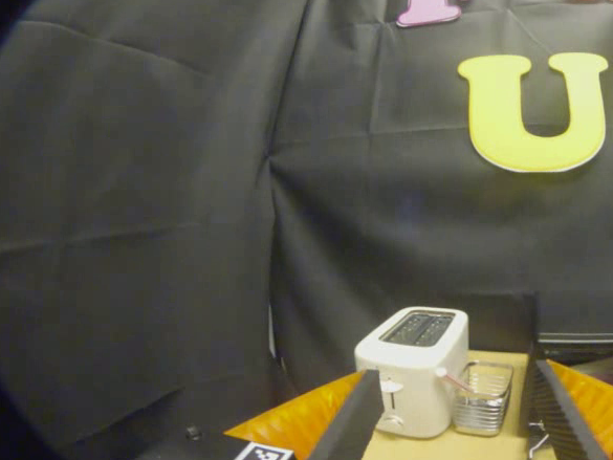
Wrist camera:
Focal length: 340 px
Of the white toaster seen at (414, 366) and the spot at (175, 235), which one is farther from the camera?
The spot at (175, 235)

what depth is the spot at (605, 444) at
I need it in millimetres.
Approximately 46 mm

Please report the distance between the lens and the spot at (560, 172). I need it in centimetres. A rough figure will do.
Approximately 52 cm

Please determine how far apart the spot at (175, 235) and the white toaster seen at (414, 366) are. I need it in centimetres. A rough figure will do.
Approximately 56 cm

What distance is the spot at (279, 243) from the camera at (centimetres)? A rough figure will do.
Approximately 90 cm

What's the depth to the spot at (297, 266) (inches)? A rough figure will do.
Approximately 34 in

